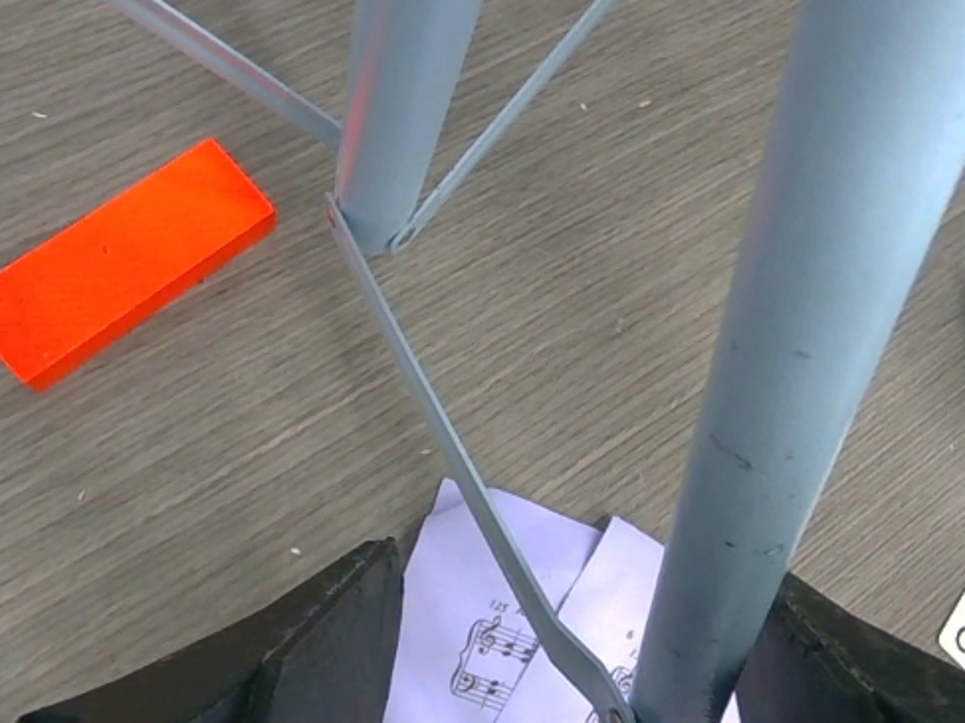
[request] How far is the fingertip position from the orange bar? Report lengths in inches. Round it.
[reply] roughly 6 inches
